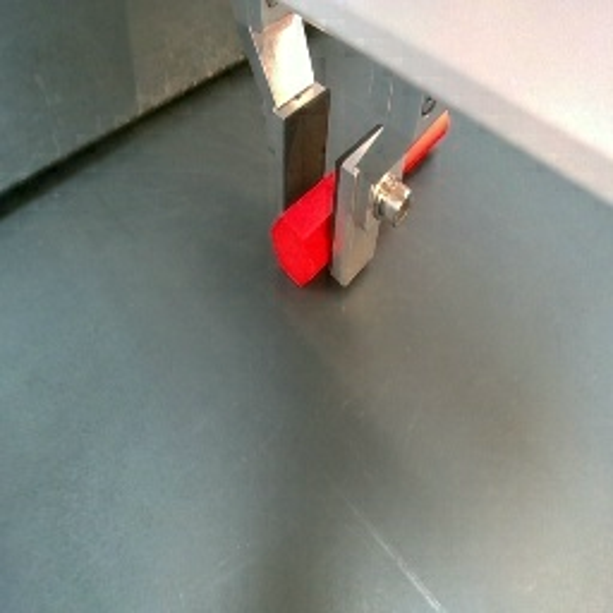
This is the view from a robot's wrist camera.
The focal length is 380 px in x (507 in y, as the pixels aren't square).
Compare the point at x=446, y=463 with the point at x=504, y=334: which one is closer to the camera?
point at x=446, y=463
How far are the point at x=451, y=187 and the point at x=446, y=463 from each other in mm? Roughly is fine. Just the number.
103
Measure how far the point at x=37, y=216 and the point at x=116, y=391 are from each other. Give it in mm. Roughly is fine. Just the number.
78
what's the real distance the point at x=501, y=441 to the point at x=504, y=334
Give it in mm. Roughly is fine. Just the number.
34
which is nearer, the point at x=37, y=216 or the point at x=116, y=391
point at x=116, y=391
Now determine: the point at x=341, y=238 or the point at x=451, y=187, which is farther from the camera?
point at x=451, y=187
I want to know how far the point at x=501, y=441 is from the camera. Give it in mm. Roughly is fine. Just the number.
119
